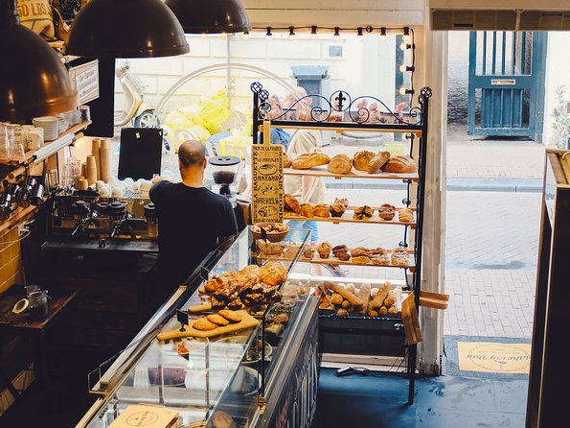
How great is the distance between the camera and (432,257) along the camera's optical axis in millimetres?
6315

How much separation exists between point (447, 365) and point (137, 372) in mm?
3740

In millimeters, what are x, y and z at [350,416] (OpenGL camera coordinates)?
(439, -1366, -5856)

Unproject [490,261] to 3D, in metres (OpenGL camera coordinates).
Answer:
(2.16, -0.50, -9.12)

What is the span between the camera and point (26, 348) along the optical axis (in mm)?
6347

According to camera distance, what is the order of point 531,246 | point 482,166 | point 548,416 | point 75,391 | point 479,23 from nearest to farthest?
point 548,416 < point 479,23 < point 75,391 < point 531,246 < point 482,166

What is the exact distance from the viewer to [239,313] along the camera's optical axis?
3929 mm

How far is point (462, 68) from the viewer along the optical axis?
21.1 m

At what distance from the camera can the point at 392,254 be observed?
6.25 m

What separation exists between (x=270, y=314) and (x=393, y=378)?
2413 millimetres

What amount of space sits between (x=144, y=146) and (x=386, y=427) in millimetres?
2881

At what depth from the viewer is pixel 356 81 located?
22.1 feet

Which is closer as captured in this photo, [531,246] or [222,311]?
[222,311]

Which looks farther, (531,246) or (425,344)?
(531,246)

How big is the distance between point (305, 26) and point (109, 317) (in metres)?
2.56

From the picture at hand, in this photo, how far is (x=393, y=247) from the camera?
9354 mm

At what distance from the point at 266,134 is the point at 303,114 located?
1.15ft

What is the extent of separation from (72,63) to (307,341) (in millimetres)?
2770

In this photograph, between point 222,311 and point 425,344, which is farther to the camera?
point 425,344

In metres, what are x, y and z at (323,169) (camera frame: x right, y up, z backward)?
(0.27, 0.31, -6.13)

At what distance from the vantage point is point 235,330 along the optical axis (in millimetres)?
3769

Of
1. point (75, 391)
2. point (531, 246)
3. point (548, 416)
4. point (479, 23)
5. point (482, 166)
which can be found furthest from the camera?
point (482, 166)

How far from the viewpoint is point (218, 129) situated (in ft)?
23.5
